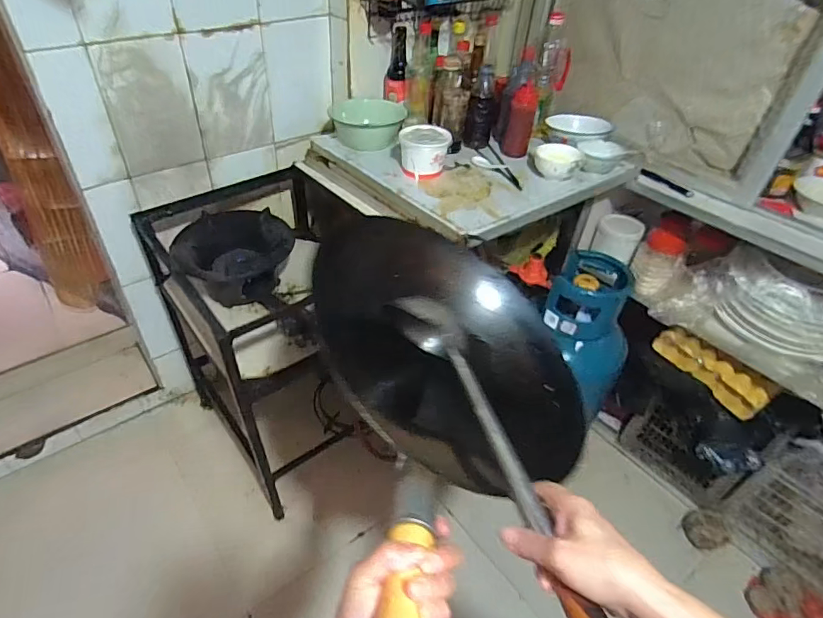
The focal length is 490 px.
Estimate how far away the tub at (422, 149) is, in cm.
115.7
